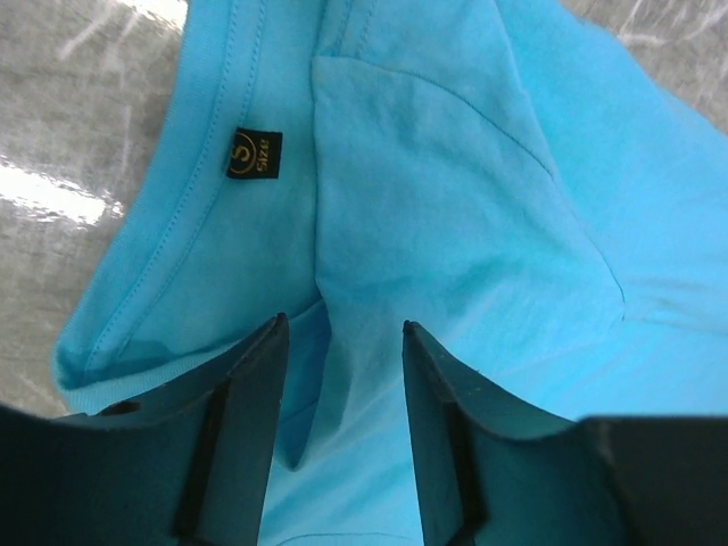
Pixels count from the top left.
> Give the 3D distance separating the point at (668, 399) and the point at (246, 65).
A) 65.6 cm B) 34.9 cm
B)
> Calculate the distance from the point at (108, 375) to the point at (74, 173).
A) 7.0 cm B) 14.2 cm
A)
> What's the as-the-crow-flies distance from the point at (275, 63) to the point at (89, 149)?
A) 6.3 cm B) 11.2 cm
A)
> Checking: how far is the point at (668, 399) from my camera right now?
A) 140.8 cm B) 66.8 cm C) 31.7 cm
C)
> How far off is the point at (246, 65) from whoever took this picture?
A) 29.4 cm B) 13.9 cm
B)
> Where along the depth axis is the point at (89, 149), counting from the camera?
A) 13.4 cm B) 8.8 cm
A)
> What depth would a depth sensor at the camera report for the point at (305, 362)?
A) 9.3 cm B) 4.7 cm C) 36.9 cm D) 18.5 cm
D)
